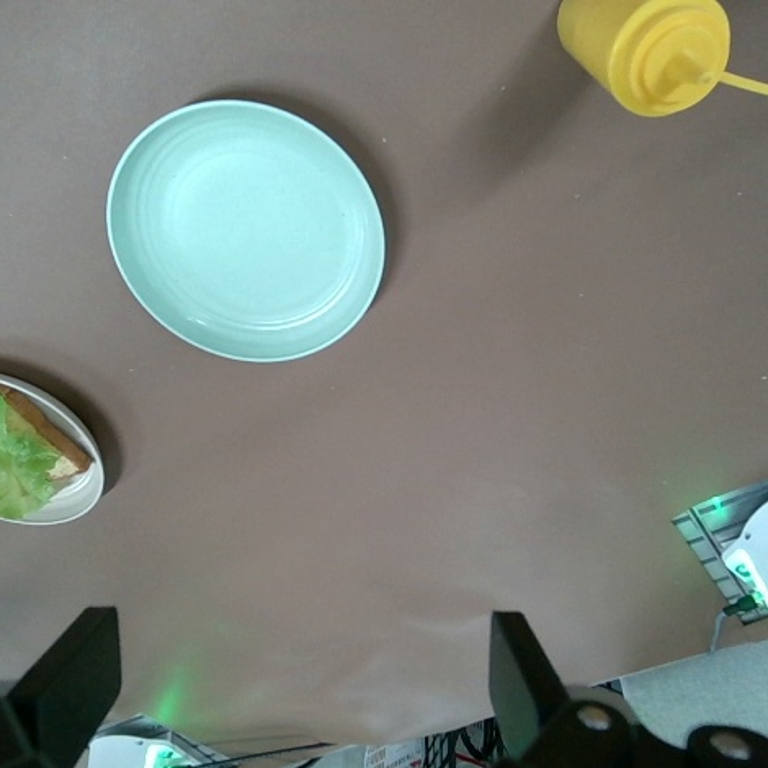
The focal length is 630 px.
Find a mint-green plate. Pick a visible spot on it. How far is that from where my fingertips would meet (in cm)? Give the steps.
Where the fingertips would meet: pixel (312, 625), depth ≈ 16.4 cm
Mint-green plate: pixel (245, 221), depth ≈ 46.2 cm
Forward = object depth - fingertip depth = 46.2 - 16.4 = 29.8 cm
Right of the fingertips ≈ -6.8 cm
Down from the fingertips ≈ -18.7 cm
Total distance = sqrt(forward^2 + right^2 + down^2) = sqrt(29.8^2 + (-6.8)^2 + (-18.7)^2) = 35.8 cm
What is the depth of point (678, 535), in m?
0.66
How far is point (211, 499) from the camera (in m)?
0.68
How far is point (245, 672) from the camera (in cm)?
92.3
